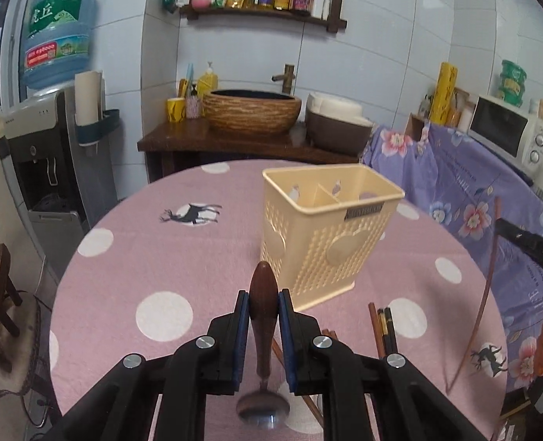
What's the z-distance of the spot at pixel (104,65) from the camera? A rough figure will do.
Looks like 22 inches.
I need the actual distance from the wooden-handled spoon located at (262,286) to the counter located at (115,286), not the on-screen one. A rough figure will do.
roughly 10 inches
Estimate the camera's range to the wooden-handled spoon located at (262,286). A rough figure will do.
Roughly 5 inches from the viewpoint.
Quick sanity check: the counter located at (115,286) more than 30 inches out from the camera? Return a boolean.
false
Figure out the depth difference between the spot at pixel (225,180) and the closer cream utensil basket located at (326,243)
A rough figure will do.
Something like 12 inches.
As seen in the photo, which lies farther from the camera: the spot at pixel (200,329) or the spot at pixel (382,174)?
The spot at pixel (382,174) is the farther one.
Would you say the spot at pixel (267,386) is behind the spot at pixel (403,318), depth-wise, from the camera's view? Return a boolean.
false
